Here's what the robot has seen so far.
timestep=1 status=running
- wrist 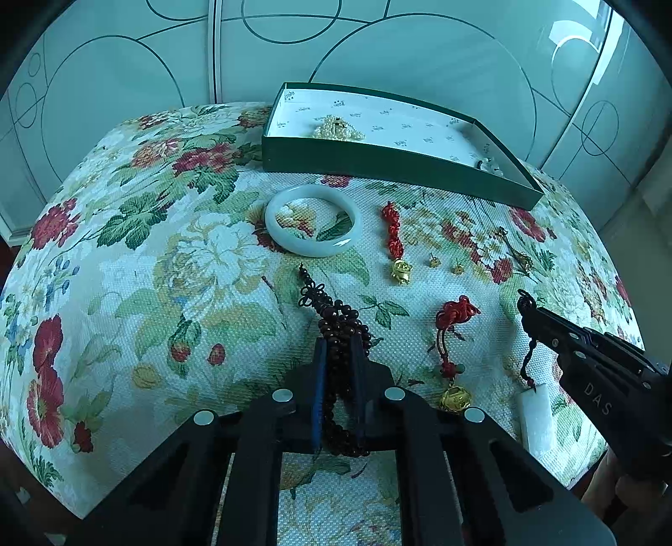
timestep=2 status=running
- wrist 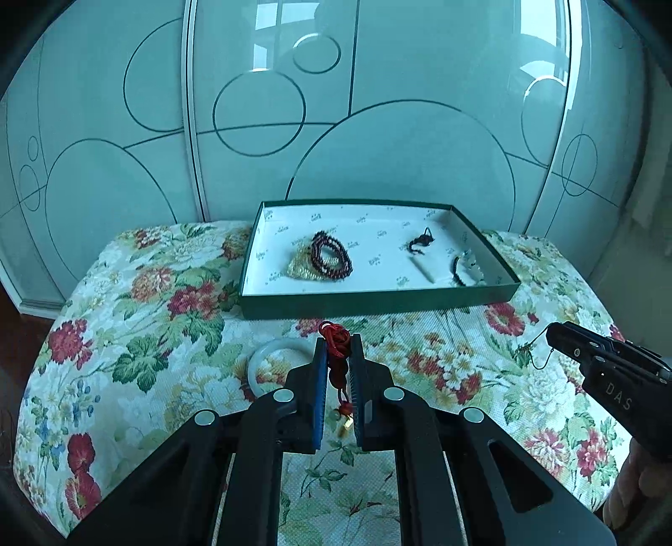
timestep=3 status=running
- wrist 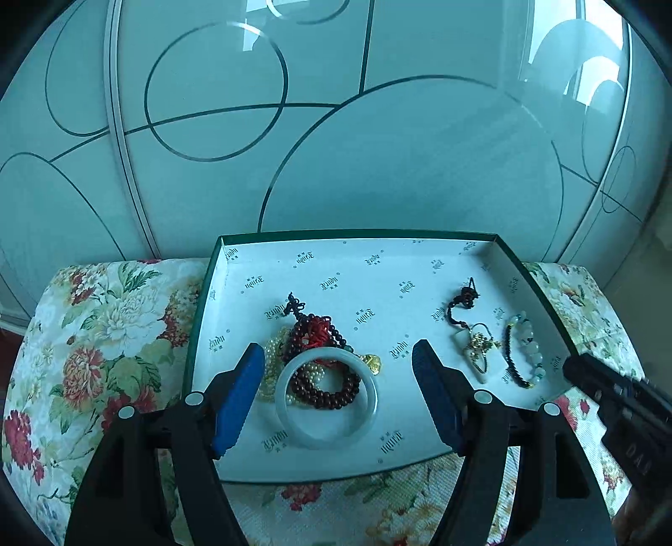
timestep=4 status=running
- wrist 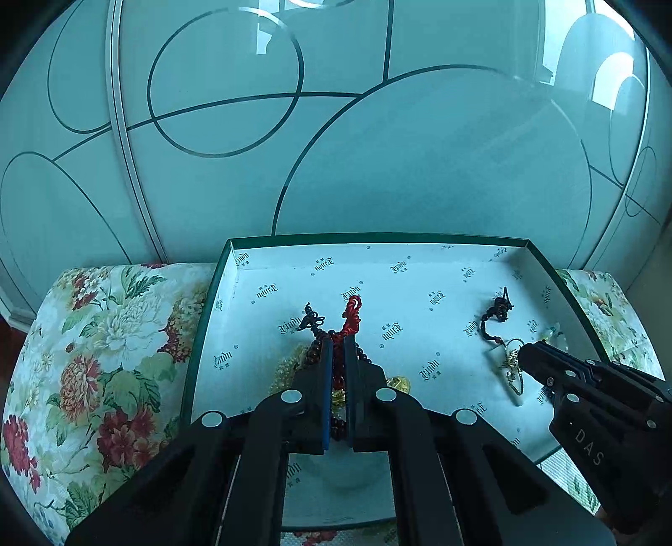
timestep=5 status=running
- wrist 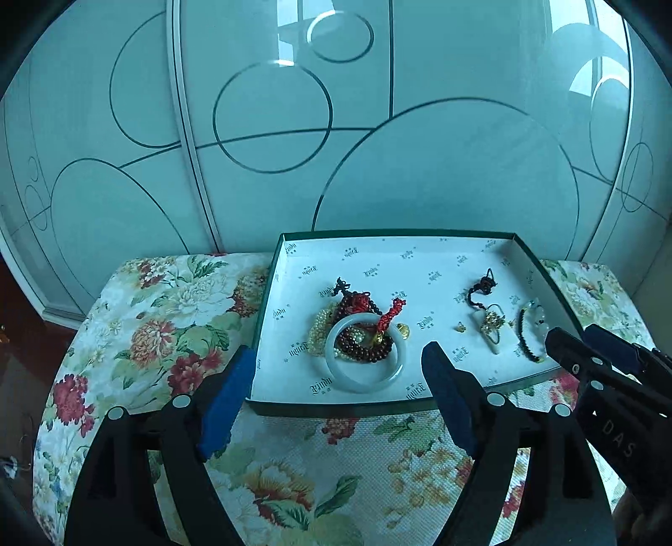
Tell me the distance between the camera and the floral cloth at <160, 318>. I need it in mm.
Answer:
257
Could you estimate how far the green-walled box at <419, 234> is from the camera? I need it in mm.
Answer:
314
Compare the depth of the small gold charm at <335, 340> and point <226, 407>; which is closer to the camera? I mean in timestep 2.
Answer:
small gold charm at <335, 340>
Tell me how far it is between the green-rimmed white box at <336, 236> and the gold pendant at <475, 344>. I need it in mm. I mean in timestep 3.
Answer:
168
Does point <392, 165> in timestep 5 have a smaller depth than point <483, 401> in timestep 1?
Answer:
no
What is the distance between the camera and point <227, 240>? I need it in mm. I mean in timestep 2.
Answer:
355
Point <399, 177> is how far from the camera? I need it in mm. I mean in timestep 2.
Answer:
420
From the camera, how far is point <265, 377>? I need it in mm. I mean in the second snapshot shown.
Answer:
204
